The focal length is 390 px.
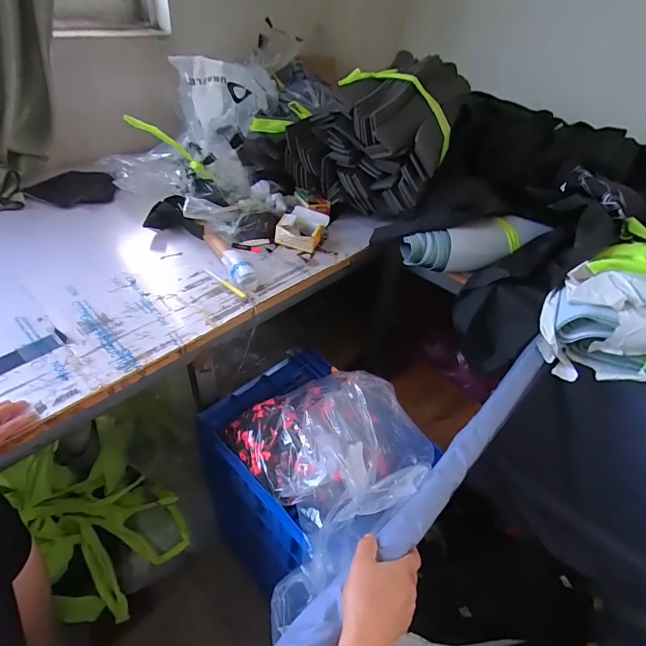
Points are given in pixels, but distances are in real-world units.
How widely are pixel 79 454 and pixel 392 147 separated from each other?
39.25 inches

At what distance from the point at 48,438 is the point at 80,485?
402mm

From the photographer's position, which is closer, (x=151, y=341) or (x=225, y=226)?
(x=151, y=341)

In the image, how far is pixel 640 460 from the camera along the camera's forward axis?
895mm

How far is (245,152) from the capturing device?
3.266 ft

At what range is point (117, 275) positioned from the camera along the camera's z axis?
77.2 centimetres

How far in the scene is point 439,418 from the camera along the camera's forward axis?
0.96 metres

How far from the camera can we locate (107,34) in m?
1.02

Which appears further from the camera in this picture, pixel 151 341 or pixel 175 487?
pixel 175 487

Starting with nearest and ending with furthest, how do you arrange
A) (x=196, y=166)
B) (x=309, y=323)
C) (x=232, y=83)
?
(x=232, y=83) < (x=196, y=166) < (x=309, y=323)

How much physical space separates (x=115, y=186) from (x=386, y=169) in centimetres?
68.5

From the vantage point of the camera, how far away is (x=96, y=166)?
1.03 metres

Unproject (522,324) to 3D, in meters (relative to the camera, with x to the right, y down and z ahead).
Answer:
(0.412, 0.005, 0.823)

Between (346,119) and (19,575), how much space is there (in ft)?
3.36

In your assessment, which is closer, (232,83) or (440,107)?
(232,83)

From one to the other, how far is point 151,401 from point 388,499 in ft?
2.14

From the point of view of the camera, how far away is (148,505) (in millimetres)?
904

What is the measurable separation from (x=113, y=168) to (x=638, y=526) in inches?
60.44

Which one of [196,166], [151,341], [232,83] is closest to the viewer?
[151,341]

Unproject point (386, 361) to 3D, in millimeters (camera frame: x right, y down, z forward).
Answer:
(179, 112, 1118)

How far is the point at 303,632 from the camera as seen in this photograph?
1.302ft

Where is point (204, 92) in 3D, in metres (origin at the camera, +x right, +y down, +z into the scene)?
(-0.269, -0.522, 0.888)

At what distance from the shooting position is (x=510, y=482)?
1.08 m
